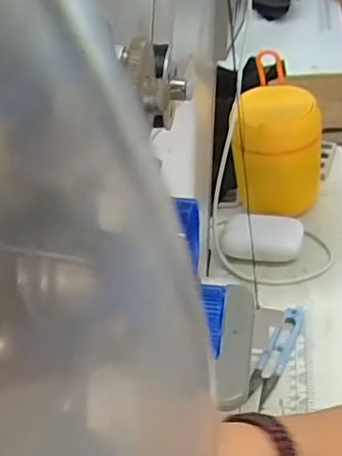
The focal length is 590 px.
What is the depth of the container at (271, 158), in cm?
61.3
